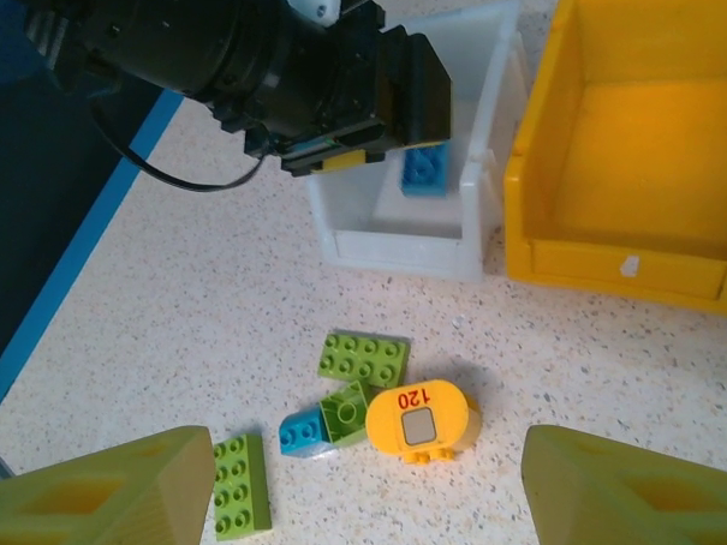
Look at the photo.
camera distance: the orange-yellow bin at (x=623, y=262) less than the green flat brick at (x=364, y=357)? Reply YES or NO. YES
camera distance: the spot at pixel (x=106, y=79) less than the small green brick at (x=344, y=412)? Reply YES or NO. YES
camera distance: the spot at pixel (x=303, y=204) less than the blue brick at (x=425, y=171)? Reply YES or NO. NO
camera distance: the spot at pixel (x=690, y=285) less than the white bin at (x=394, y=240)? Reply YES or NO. YES
